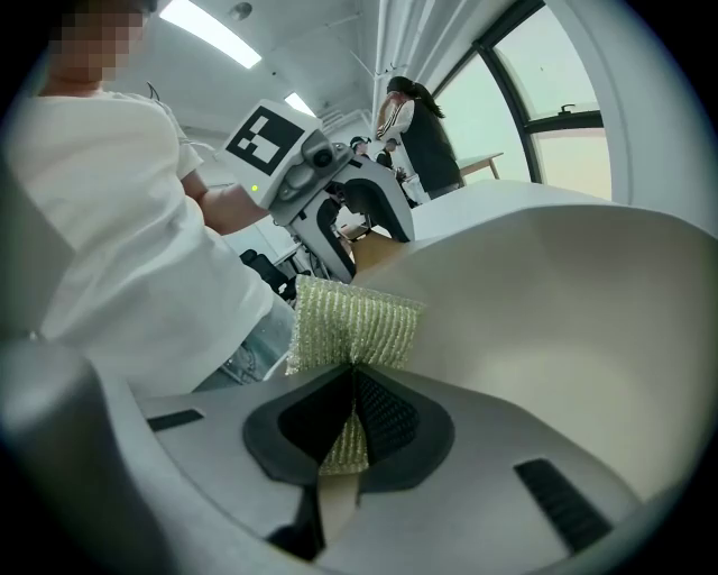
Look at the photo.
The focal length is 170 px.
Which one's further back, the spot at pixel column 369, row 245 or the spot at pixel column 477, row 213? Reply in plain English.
The spot at pixel column 477, row 213 is further.
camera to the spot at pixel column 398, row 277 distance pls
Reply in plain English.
Close to 13.1 cm.
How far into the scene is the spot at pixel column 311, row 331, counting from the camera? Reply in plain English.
I'd estimate 12.0 cm.
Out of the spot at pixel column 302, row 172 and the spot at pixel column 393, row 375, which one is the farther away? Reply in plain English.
The more distant is the spot at pixel column 302, row 172.
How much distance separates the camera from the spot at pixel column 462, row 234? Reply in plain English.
Its depth is about 11.6 cm.
